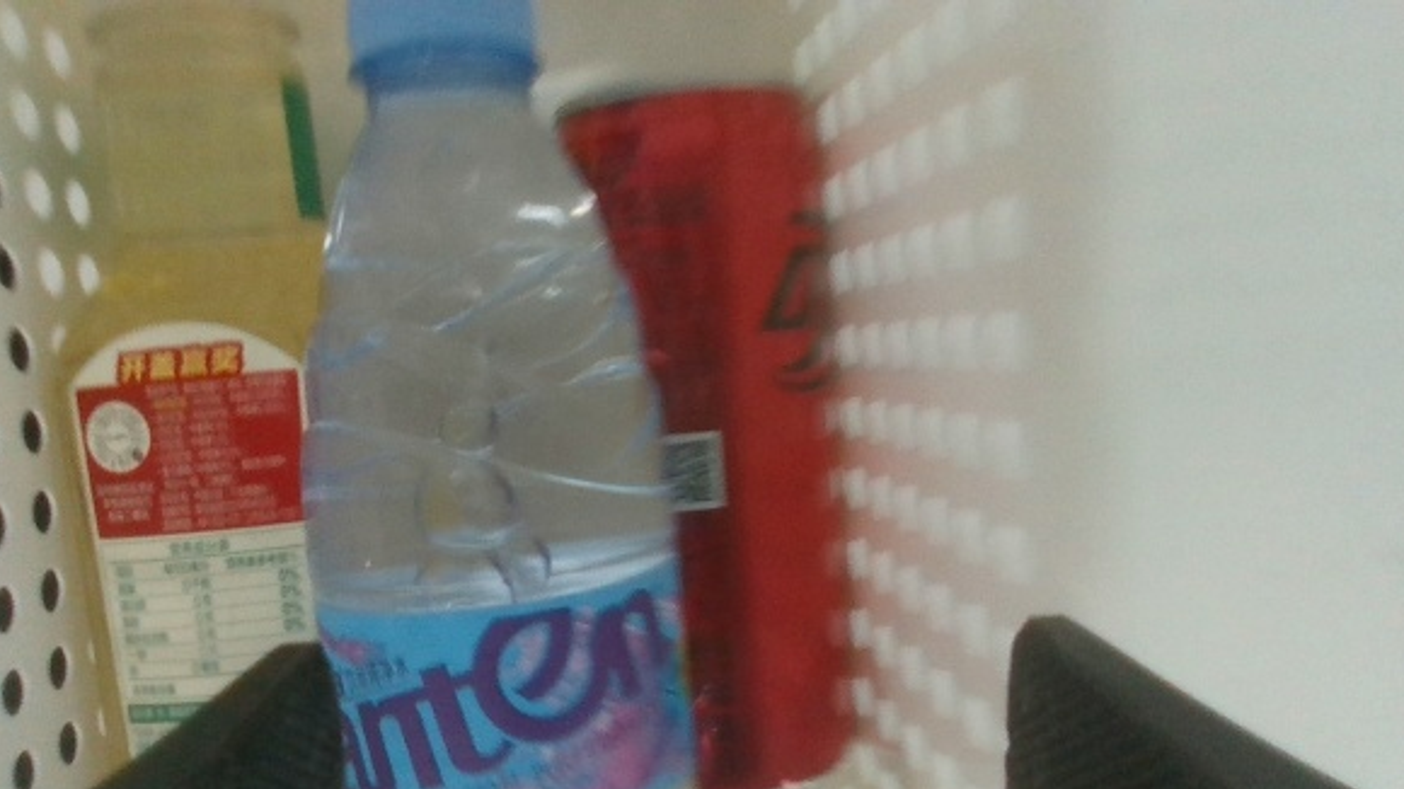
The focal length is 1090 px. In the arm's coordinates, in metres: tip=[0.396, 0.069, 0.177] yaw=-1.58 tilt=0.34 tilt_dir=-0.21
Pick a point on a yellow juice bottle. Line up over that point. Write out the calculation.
Yellow juice bottle: at (190, 386)
Going straight down, the gripper lands at: (642, 601)
Gap right in the image ≈ -0.090 m
Gap up in the image ≈ 0.042 m
Image right, in the arm's axes = (cos(yaw), sin(yaw)) = (cos(-1.58), sin(-1.58)) = (-0.009, -1.000)
Image up, in the arm's axes = (-sin(yaw), cos(yaw)) = (1.000, -0.009)
Move = gap right × image right + gap up × image up = -0.090 × (-0.009, -1.000) + 0.042 × (1.000, -0.009) = (0.043, 0.090) m
Goal = tip + move = (0.396, 0.069) + (0.043, 0.090) = (0.439, 0.159) m
Distance to move = √(0.043² + 0.090²) = 0.100 m
Lined up already (within 0.02 m)? 0.100 ≥ 0.02, so no
